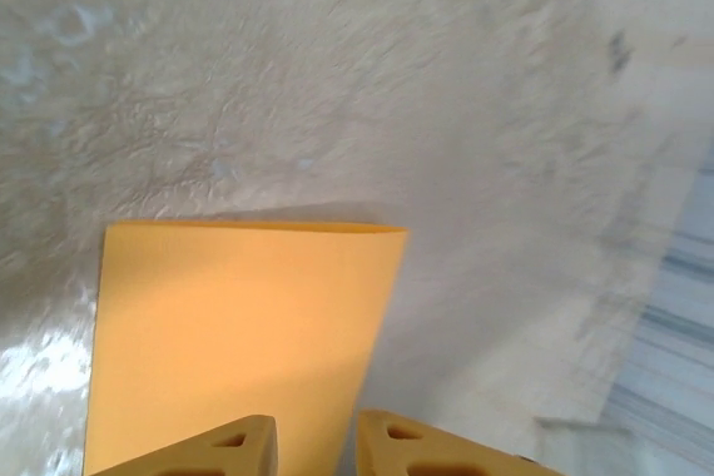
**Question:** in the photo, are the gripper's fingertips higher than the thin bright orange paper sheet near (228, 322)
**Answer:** No.

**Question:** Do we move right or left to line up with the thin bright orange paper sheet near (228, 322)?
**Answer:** That's left.

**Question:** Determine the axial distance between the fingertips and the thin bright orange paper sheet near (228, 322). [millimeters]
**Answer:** Still 38mm.

